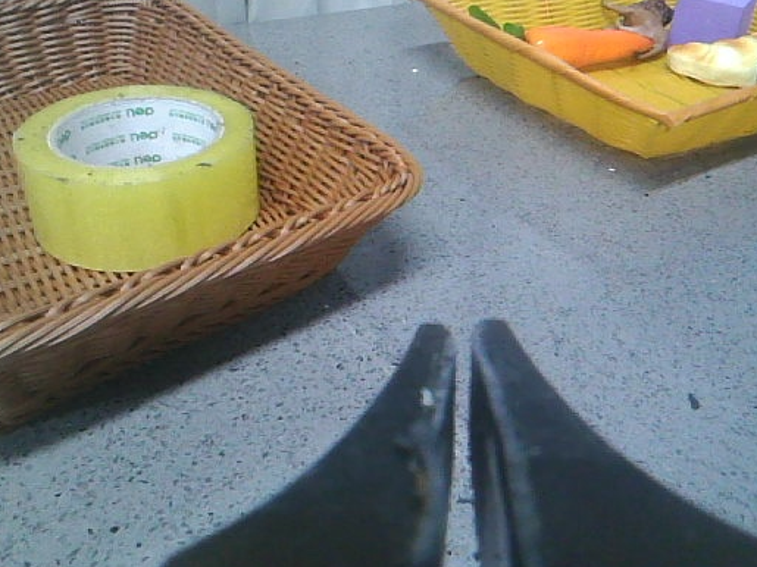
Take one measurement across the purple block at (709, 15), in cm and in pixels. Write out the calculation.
Physical span ≈ 6.8 cm
Edge pixels: (674, 8), (749, 24)
Apparent span = sqrt((749 - 674)^2 + (24 - 8)^2) = 77 px
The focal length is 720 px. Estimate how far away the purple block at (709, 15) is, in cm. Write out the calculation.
Distance from the camera = focal length * physical span / apparent span = 720 * 6.8 / 77 = 63.6 cm
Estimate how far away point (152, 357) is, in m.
0.317
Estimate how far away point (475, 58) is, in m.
0.588
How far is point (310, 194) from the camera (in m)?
0.401
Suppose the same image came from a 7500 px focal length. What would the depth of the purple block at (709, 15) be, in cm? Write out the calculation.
Distance from the camera = focal length * physical span / apparent span = 7500 * 6.8 / 77 = 662.3 cm
